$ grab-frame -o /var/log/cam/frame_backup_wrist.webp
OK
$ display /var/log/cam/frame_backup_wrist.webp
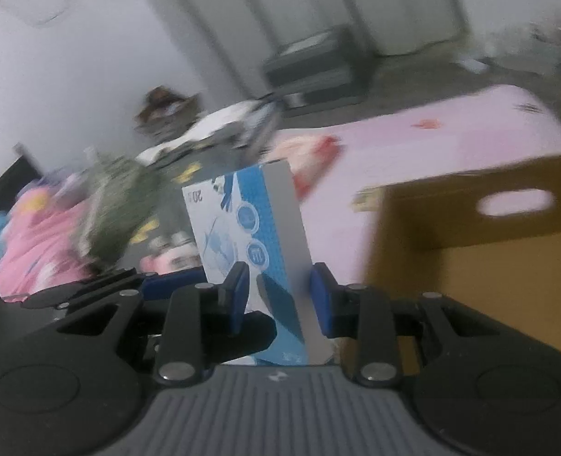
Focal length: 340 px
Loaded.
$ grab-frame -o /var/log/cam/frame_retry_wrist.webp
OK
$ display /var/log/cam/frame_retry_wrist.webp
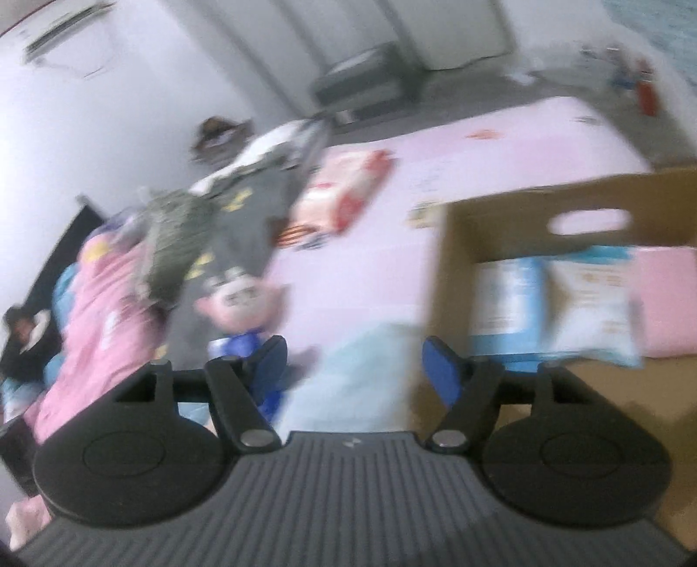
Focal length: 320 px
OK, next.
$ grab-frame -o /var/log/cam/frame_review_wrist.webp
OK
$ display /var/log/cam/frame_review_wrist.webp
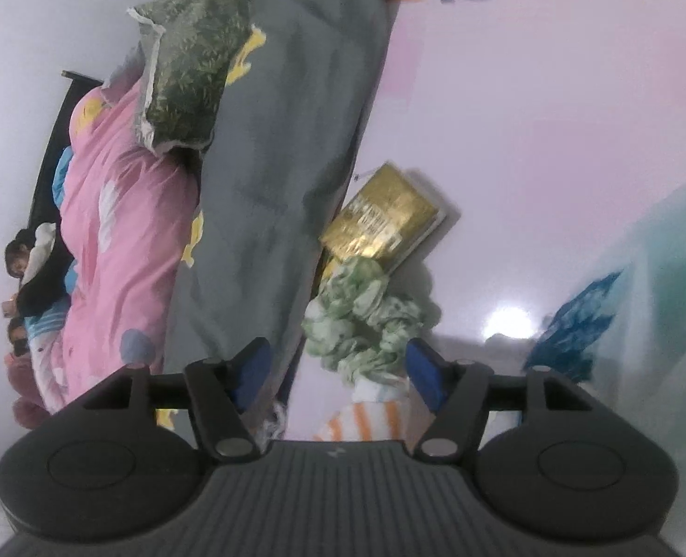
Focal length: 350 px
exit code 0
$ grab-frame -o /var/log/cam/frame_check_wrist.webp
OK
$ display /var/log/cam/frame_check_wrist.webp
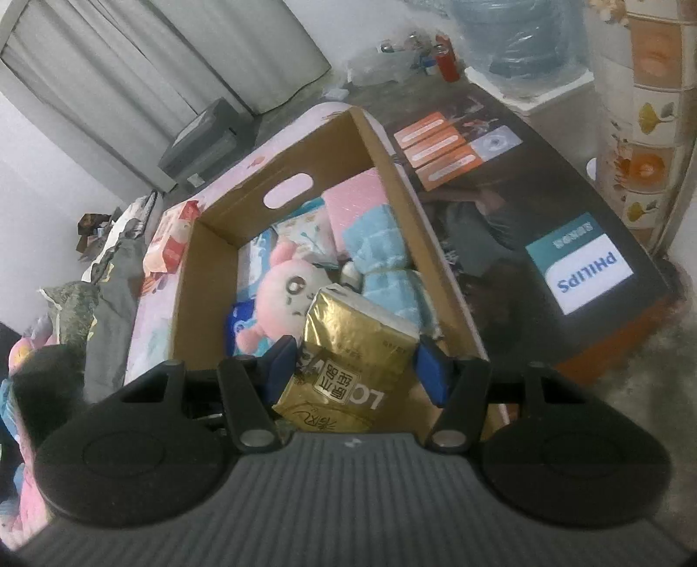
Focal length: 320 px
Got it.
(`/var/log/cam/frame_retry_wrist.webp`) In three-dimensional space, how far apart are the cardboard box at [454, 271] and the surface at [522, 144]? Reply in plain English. Around 1.0 ft, point to point.
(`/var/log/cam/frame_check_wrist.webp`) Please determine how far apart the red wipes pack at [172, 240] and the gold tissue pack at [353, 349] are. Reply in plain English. Around 2.3 ft.
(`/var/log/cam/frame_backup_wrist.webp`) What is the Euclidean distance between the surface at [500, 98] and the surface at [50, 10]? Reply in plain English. I'd say 10.5 ft.
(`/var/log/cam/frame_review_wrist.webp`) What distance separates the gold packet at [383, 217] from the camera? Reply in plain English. The gold packet at [383, 217] sits about 0.8 ft away.
